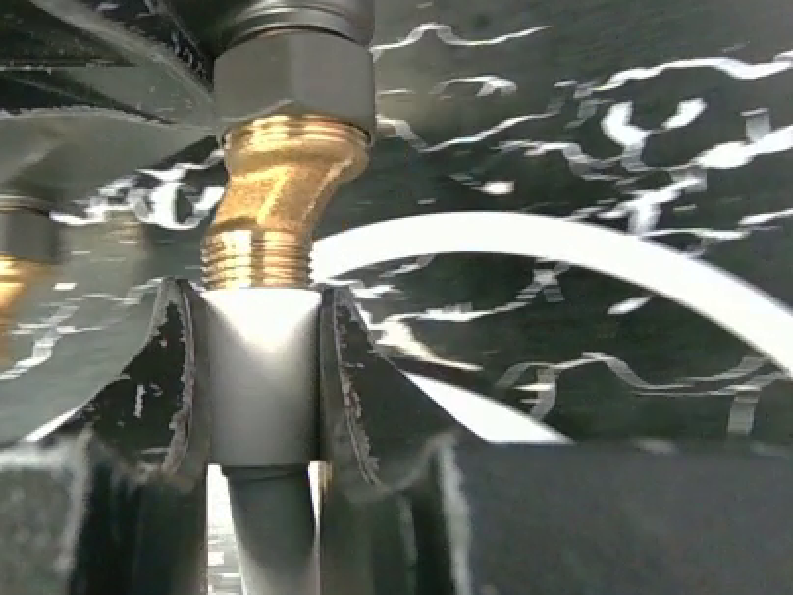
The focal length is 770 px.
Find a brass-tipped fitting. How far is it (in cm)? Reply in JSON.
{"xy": [289, 163], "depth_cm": 12.9}
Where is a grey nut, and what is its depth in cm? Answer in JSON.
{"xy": [293, 71], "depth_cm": 12.7}
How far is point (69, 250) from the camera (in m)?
0.32
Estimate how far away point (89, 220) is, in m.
0.32
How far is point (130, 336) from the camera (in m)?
0.30
